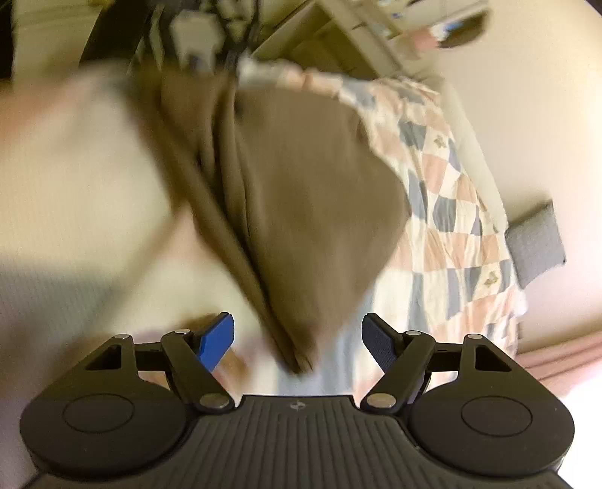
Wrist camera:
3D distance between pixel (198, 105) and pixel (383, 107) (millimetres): 647
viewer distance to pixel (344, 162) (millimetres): 317
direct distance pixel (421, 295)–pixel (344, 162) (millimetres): 296
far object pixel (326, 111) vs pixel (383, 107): pixel (383, 107)
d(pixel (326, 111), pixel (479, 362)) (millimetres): 334
